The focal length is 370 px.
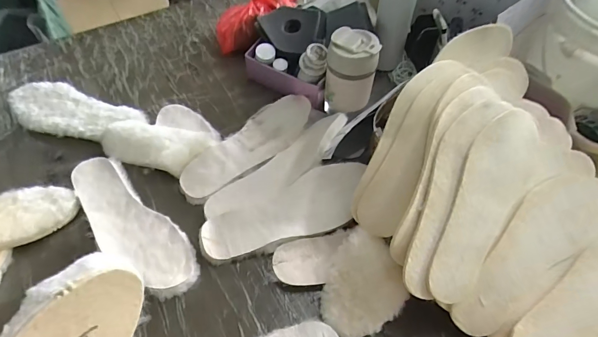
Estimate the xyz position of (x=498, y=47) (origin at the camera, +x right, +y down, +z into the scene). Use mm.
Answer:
(295, -179, 555)

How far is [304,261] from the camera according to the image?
52.5 centimetres

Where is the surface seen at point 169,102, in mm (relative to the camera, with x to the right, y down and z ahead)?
(-245, -125, 709)

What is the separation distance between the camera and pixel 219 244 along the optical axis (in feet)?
1.744

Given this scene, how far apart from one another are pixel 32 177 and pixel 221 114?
326 mm

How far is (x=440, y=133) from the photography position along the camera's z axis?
47.6 centimetres

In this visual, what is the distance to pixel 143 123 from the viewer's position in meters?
0.644

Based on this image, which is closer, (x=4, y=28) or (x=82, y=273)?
(x=82, y=273)

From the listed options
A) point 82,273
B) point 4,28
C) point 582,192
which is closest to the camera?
point 82,273

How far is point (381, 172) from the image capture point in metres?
0.499

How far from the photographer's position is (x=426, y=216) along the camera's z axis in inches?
17.71

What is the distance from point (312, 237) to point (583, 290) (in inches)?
13.92

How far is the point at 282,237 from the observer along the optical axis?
545 mm

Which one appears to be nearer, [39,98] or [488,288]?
[488,288]

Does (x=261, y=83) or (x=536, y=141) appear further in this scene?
(x=261, y=83)

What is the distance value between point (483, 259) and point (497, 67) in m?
0.281

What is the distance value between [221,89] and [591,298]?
66.3 cm

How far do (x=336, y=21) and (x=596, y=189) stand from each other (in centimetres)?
49.6

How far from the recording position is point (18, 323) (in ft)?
0.951

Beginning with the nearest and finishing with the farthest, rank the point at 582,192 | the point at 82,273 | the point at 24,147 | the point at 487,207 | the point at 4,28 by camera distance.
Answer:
1. the point at 82,273
2. the point at 487,207
3. the point at 582,192
4. the point at 24,147
5. the point at 4,28

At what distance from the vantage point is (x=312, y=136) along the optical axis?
639mm

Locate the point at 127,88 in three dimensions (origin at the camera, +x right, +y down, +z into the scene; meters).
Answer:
(-0.334, -0.156, 0.731)

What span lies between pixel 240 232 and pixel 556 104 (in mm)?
523
